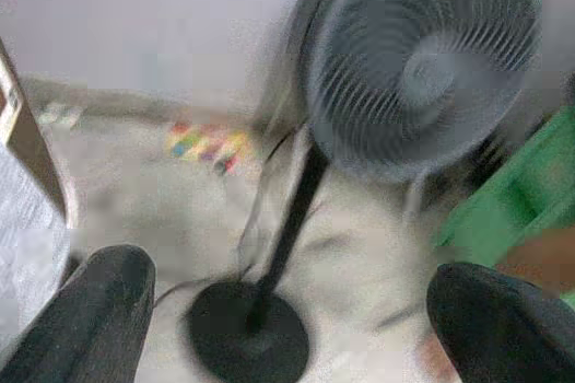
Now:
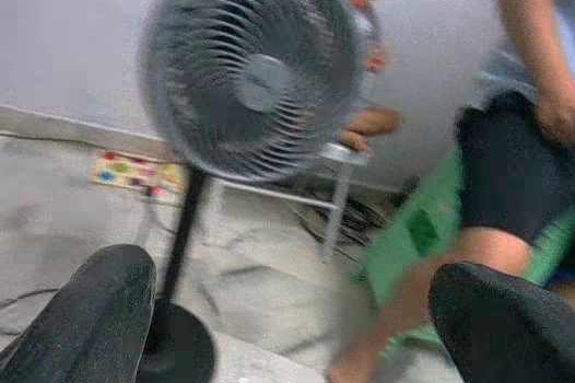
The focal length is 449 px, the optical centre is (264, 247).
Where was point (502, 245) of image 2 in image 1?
out of view
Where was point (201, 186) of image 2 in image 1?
[321, 177]
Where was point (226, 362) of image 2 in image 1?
[320, 342]
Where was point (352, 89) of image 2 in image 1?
[520, 75]
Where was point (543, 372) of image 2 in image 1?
on the gripper
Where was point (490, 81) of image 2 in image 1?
out of view
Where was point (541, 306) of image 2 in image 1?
on the gripper
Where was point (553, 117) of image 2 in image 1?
out of view
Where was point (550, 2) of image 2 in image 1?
out of view
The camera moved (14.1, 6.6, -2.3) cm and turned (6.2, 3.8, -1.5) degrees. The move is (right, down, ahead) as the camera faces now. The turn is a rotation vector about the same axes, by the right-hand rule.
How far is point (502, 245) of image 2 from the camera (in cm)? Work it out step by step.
In image 1: out of view, so can't triangulate
Depth ~ 78.4 cm
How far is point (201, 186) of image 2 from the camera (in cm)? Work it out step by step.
In image 1: (321, 177)
Lens distortion: small
Corrected for the turn = (321, 177) rotated by (-6.2, -3.8, 1.5) degrees = (292, 228)
Shift in x = 292 - 201 = 91 px
Pixels from centre = 292 - 264 = 28 px
Depth = (focal length * move right - pixels from centre * move ahead) / shift = (449 * 14.1 - 28 * (-2.3)) / 91 = (6330.9 - (-64.4)) / 91 = 6395.3 / 91 = 70.3 cm
